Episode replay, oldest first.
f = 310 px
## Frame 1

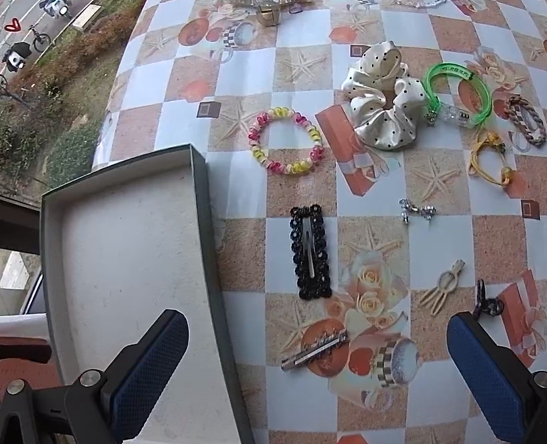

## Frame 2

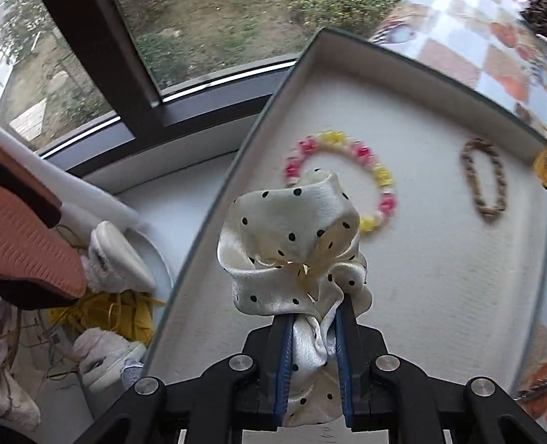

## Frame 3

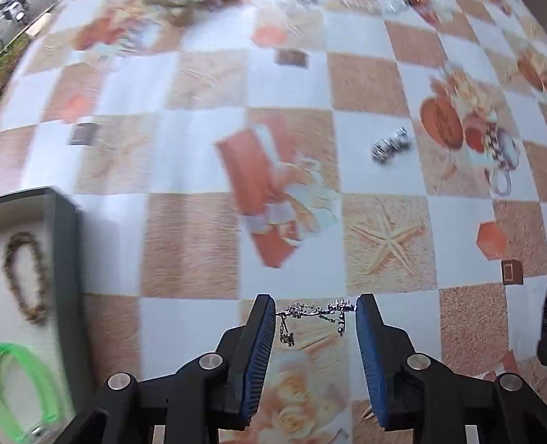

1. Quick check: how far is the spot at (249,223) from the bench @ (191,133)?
about 7.8 cm
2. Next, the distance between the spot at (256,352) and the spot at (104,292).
about 13.6 cm
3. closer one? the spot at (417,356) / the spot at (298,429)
the spot at (417,356)
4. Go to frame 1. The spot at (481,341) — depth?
about 7.5 cm
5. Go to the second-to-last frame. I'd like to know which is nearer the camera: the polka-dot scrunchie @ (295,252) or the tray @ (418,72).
the polka-dot scrunchie
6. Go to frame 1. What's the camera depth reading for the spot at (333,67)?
about 29.6 cm
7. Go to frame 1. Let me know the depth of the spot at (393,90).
about 26.0 cm
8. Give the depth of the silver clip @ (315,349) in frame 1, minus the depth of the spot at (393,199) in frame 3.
4.5 cm
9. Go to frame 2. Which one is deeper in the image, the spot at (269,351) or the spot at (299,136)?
the spot at (299,136)
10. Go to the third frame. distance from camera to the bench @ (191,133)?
about 20.7 cm
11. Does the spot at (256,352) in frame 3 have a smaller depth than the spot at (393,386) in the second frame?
no
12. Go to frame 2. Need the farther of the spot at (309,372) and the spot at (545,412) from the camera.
the spot at (545,412)
